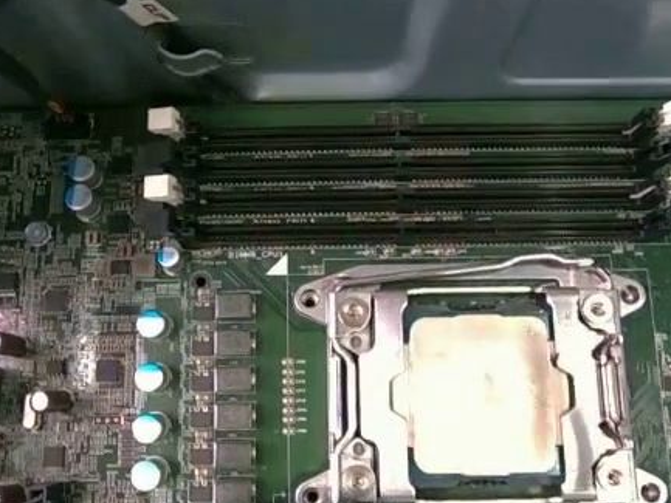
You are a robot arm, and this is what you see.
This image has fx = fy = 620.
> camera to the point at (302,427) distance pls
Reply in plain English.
Roughly 17cm from the viewpoint.
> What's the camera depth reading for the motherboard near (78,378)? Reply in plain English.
I'd say 17cm.
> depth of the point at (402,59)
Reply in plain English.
Somewhere near 18cm.
